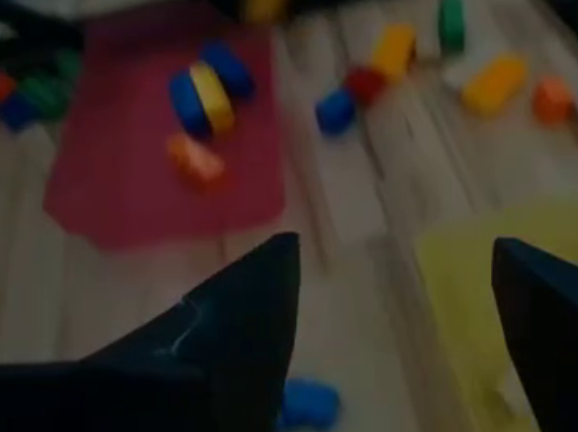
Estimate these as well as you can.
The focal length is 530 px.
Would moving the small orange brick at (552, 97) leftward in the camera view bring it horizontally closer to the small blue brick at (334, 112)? yes
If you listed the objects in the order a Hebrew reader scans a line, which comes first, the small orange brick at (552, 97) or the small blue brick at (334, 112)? the small orange brick
